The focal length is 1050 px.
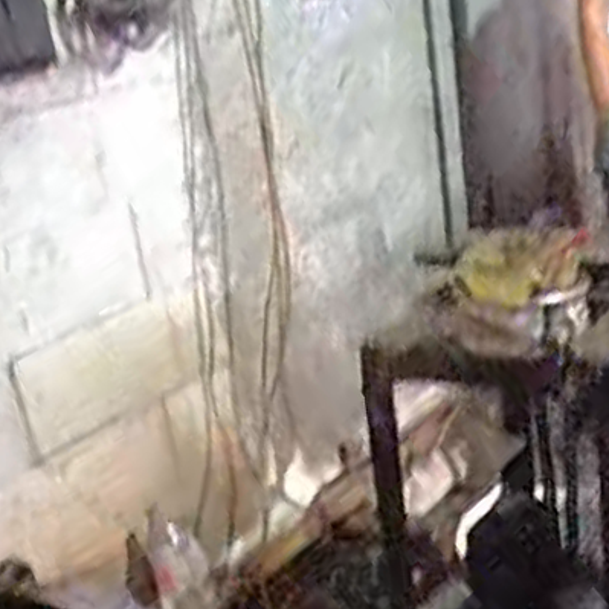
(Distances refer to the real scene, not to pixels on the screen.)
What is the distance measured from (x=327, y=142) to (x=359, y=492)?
838mm

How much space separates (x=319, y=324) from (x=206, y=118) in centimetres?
58.5

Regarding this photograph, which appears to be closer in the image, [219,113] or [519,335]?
[519,335]

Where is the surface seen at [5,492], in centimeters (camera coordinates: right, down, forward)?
(-53.7, 33.7, 184.3)

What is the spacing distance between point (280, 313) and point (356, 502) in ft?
1.867

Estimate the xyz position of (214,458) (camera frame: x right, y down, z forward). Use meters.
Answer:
(-0.182, 0.313, 2.103)

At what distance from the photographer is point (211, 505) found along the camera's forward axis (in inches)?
82.98

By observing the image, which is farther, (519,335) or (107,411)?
(107,411)

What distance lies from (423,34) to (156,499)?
1.345 m

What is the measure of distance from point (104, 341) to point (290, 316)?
17.78 inches

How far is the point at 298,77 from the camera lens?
223.7 cm

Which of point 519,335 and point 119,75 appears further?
point 119,75

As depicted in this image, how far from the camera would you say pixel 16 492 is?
73.17 inches

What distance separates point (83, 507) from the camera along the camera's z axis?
6.406 ft

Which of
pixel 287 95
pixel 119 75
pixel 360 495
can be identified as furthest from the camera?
pixel 360 495

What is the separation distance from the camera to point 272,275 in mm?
2199

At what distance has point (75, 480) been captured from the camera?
6.327 ft

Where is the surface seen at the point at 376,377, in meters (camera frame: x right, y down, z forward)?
(0.110, 0.113, 1.611)

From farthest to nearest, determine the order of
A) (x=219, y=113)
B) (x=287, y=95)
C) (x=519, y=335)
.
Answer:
(x=287, y=95) → (x=219, y=113) → (x=519, y=335)

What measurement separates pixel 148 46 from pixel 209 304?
0.525 m

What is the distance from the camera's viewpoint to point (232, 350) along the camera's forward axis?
84.52 inches

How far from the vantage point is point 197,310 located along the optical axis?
208.1cm

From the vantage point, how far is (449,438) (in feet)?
8.632
